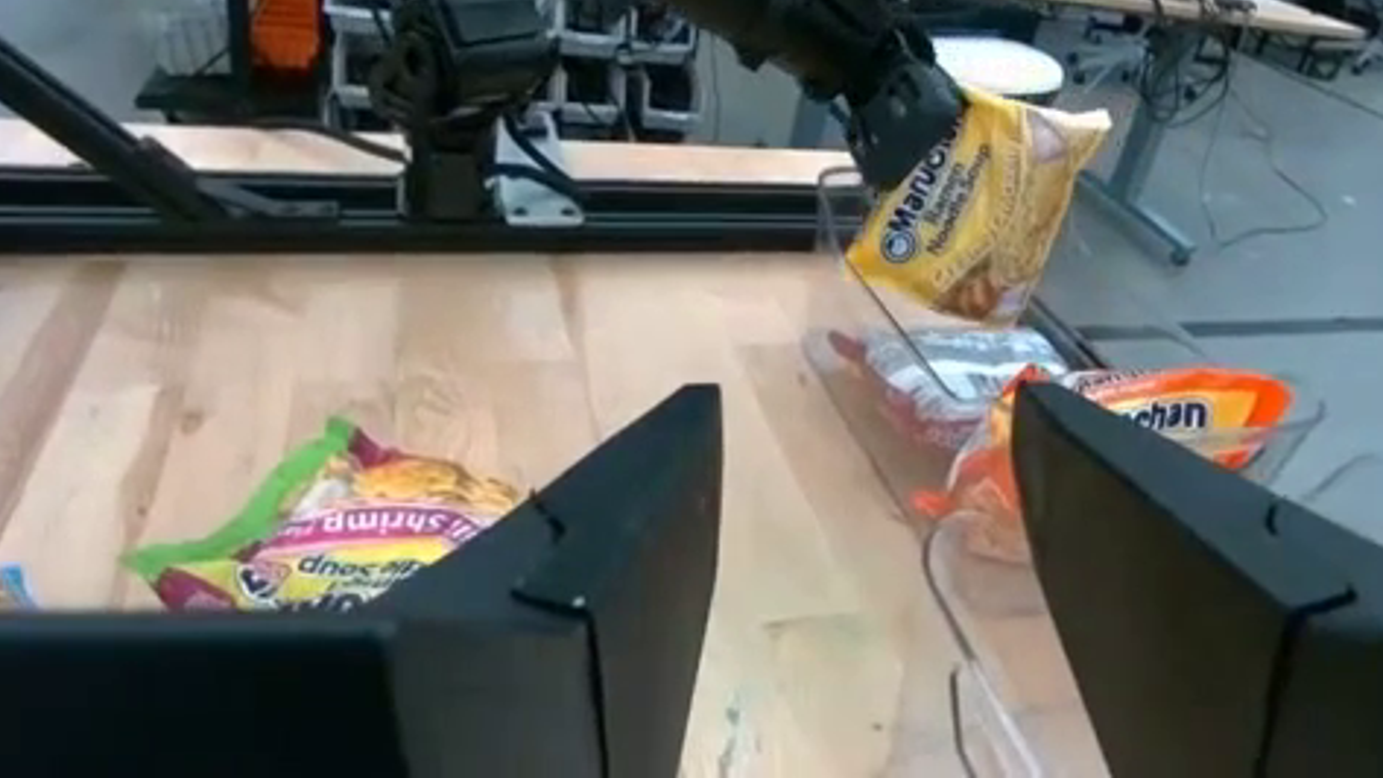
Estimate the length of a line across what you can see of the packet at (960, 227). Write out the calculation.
True span: about 10.6 cm
Opposite edges: (924, 306), (1019, 104)
Span in the image = sqrt((1019 - 924)^2 + (306 - 104)^2) = 223 px
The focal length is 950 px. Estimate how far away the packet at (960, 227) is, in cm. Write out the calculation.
Depth = focal length * true span / span in the image = 950 * 10.6 / 223 = 45.2 cm
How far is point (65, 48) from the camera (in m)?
2.590
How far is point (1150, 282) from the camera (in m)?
2.745
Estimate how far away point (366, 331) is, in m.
0.507
